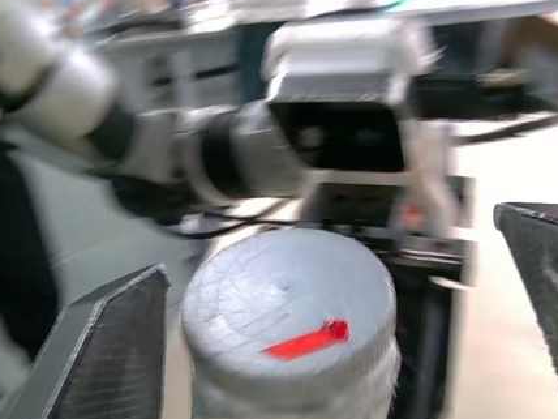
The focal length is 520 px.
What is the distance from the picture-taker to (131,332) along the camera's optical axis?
0.268 ft

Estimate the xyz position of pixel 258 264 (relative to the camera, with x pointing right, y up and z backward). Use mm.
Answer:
(-4, -12, -110)

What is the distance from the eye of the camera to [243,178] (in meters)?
0.328

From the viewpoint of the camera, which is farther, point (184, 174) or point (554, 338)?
point (184, 174)

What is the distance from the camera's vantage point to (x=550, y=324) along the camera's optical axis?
8.2cm

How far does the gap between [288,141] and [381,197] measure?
0.038 meters

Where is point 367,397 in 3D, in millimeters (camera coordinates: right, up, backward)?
(17, -35, -94)

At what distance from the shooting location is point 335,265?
11.1 centimetres

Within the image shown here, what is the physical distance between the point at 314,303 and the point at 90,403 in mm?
45

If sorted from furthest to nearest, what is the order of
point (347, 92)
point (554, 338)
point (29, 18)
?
1. point (29, 18)
2. point (347, 92)
3. point (554, 338)

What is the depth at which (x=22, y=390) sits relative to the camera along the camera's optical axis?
0.065 meters

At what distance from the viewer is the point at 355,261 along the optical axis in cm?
11.2

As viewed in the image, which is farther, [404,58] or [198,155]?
[198,155]

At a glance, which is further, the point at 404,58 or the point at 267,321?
the point at 404,58

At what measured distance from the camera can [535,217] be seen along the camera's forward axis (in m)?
0.086

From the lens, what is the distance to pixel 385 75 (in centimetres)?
15.3

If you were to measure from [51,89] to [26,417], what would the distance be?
267 millimetres

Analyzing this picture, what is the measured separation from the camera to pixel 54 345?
0.233ft

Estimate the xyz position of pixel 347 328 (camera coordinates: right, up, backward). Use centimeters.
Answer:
(1.3, -2.2, -9.4)

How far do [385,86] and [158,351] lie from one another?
100 millimetres

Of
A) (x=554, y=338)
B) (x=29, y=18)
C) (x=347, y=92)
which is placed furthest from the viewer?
(x=29, y=18)

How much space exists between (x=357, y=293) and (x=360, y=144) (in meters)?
0.078
